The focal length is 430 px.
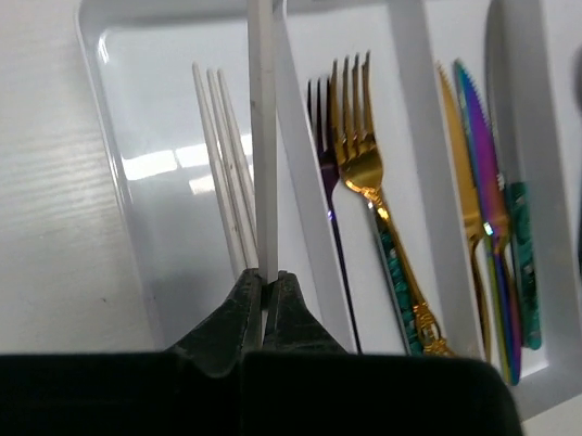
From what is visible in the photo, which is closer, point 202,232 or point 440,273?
point 202,232

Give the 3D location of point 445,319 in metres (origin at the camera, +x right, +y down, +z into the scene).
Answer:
(0.098, 0.064, 0.267)

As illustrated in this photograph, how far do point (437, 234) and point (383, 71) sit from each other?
102 millimetres

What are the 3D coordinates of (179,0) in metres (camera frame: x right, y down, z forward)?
(-0.051, -0.100, 0.197)

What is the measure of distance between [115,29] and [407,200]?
0.182 meters

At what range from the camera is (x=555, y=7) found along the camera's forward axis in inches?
11.43

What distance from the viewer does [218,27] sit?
0.224 m

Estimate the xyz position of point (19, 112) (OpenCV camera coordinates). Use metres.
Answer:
(-0.127, -0.050, 0.199)

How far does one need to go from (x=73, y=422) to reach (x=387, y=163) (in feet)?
0.785

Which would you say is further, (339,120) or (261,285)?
(339,120)

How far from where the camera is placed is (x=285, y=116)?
224 mm

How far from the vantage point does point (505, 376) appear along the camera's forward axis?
28.4 centimetres

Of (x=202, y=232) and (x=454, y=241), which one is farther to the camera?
(x=454, y=241)

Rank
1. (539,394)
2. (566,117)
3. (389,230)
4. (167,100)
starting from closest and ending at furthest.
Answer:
(167,100) < (389,230) < (539,394) < (566,117)

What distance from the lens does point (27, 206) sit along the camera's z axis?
20.1 cm

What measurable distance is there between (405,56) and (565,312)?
0.641 ft

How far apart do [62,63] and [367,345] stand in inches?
8.74

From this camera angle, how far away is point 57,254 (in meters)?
0.206

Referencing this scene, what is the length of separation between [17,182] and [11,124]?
2.7 cm

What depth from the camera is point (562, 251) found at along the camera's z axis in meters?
0.269

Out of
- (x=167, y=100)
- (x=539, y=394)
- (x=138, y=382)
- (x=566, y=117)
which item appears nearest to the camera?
(x=138, y=382)

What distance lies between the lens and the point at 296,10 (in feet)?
0.754

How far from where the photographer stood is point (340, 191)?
245 millimetres
